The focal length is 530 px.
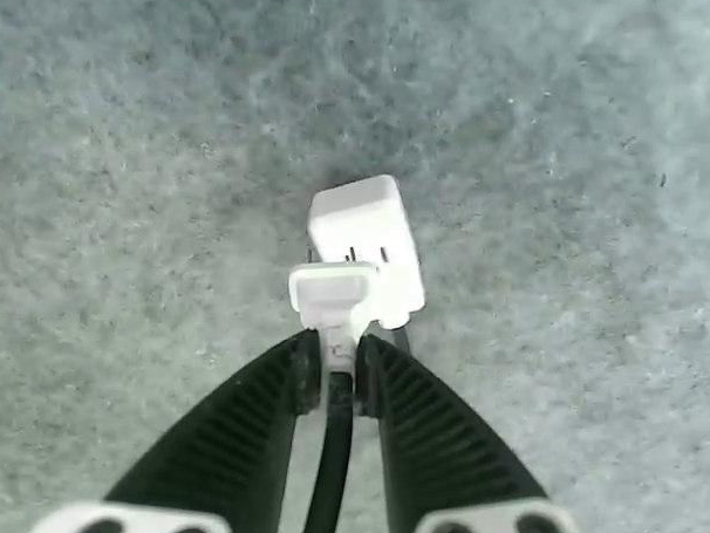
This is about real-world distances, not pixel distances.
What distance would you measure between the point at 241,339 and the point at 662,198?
16.6cm

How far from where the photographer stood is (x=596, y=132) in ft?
0.561

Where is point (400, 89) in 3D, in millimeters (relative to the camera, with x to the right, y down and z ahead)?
(15, -57, 170)

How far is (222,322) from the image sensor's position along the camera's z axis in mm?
216

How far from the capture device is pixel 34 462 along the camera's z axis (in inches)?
10.22

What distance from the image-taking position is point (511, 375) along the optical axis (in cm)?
21.7

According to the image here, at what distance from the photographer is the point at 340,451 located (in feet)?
0.380

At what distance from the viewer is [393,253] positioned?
0.171 m

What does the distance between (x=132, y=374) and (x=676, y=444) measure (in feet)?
0.780

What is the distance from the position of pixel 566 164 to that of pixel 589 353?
8.0cm

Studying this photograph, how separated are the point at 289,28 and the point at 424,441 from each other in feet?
0.425

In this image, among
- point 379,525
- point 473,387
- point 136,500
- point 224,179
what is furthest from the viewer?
point 379,525

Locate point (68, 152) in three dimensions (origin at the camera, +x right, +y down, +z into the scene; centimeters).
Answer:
(-9.9, -4.0, 18.8)

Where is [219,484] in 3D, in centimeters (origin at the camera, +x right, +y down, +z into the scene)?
(-2.1, 3.5, 8.5)

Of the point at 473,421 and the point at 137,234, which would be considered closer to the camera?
the point at 473,421

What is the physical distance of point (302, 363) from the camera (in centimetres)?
12.1

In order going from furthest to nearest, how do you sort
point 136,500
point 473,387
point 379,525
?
point 379,525
point 473,387
point 136,500

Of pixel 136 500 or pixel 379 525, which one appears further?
pixel 379 525

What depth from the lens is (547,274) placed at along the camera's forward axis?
0.640ft

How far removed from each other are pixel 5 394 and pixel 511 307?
0.223m

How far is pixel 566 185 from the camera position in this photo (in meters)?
0.180

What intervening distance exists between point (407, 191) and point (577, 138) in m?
0.058
